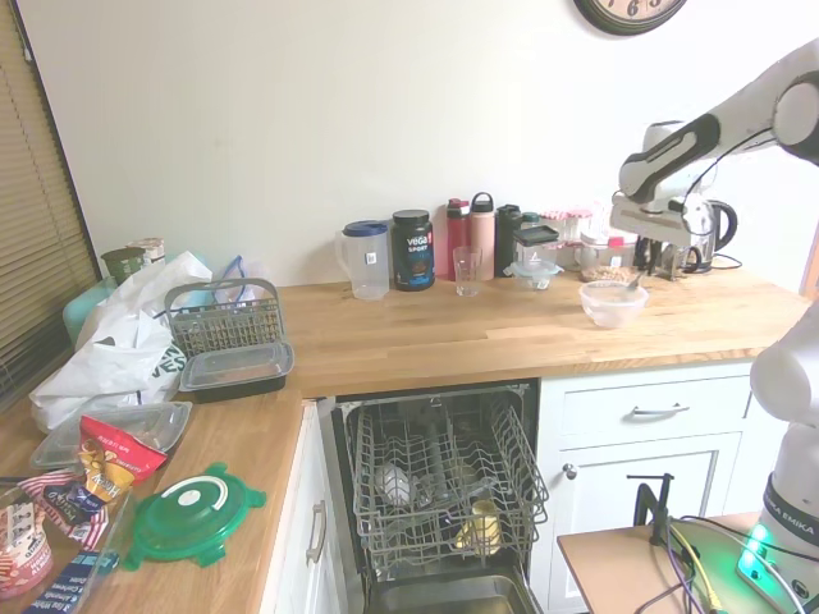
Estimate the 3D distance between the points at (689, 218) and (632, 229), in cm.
13.4
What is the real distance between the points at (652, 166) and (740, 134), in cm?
16.2
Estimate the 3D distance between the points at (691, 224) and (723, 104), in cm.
32.1
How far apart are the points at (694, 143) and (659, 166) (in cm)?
8.3
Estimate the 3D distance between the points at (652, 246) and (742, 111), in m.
0.435
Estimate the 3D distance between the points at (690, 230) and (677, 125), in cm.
21.7
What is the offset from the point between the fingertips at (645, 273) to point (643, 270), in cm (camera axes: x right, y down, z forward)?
-1.0, -0.6, -0.8
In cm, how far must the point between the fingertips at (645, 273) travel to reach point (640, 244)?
7.6
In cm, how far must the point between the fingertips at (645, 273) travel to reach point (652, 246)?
8.0
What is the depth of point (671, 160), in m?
0.879
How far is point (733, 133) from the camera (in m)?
0.780
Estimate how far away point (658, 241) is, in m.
1.146
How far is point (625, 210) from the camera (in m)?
1.173
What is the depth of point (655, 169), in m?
0.916
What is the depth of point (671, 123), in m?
1.013
